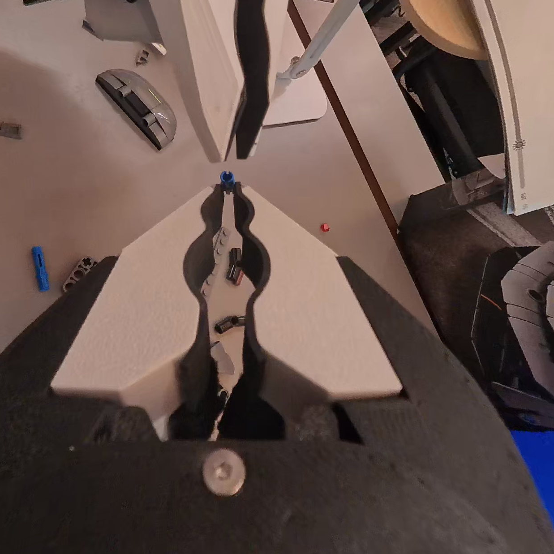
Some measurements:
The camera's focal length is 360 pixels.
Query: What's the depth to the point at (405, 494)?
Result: 2.2 in.
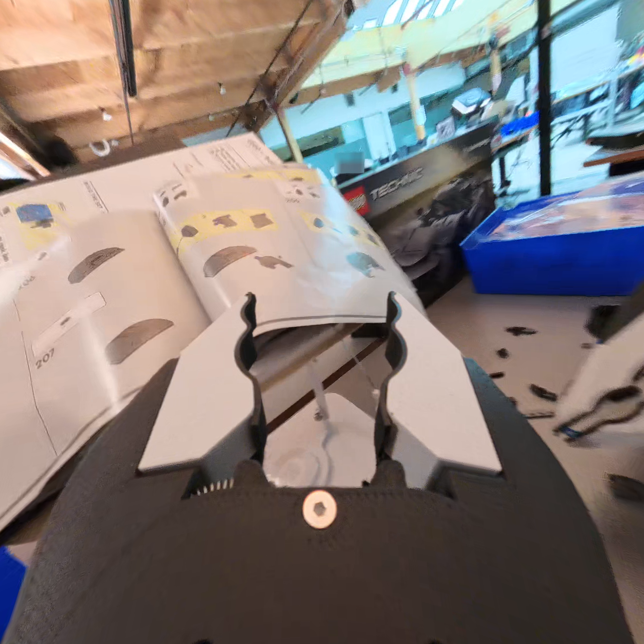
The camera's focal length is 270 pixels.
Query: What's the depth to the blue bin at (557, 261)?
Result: 15.4 in.
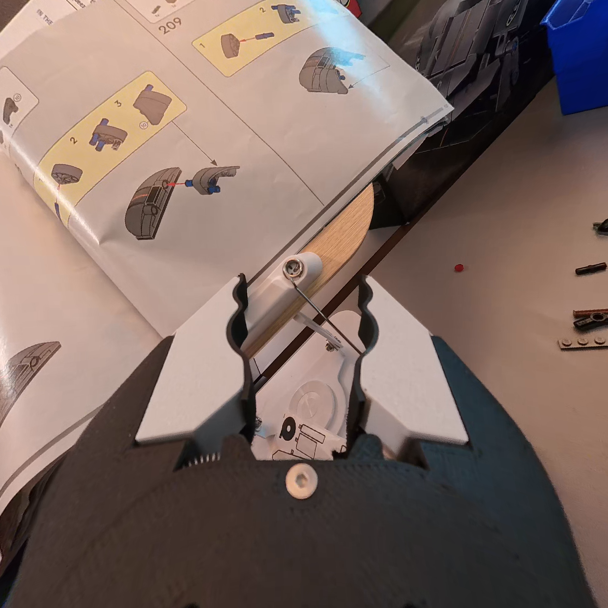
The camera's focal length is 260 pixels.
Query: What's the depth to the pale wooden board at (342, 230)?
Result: 5.9 in.
